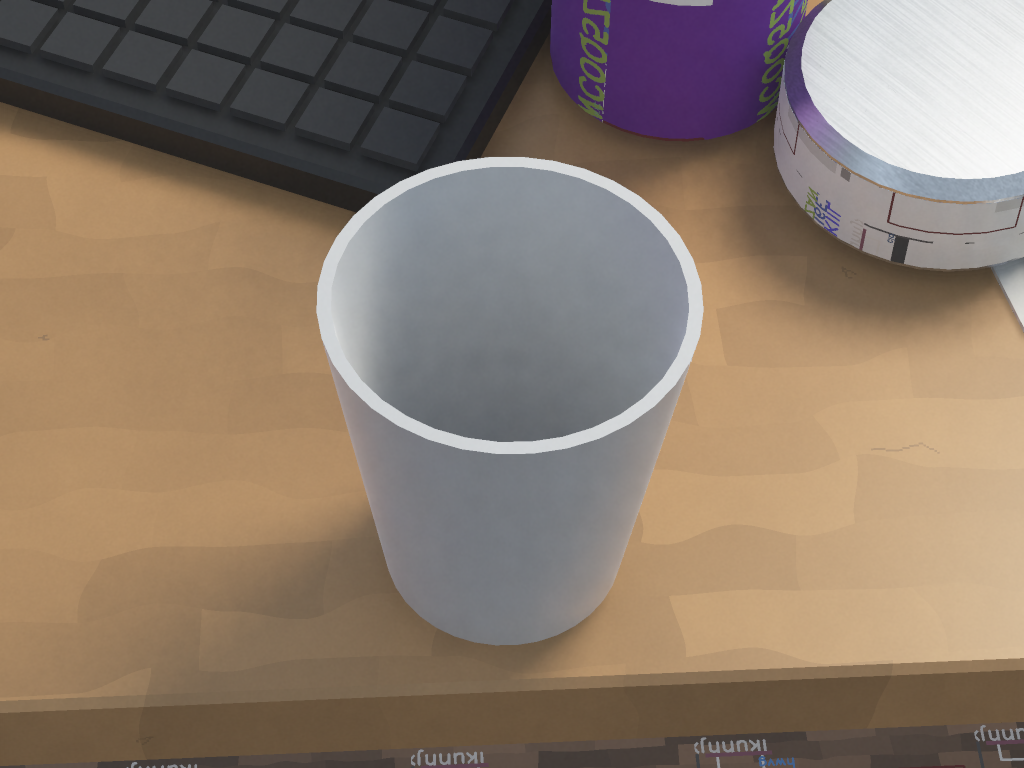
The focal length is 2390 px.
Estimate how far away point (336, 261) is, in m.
0.505
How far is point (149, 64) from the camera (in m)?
0.645
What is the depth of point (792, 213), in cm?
63.9
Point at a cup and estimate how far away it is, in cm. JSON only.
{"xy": [507, 355], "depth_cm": 56.2}
